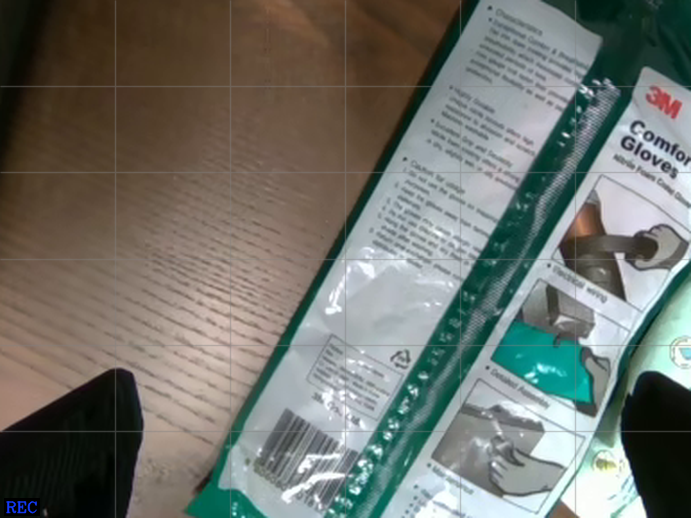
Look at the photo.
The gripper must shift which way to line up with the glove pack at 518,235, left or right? Right
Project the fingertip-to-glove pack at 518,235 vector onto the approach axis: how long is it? Approximately 5.1 in
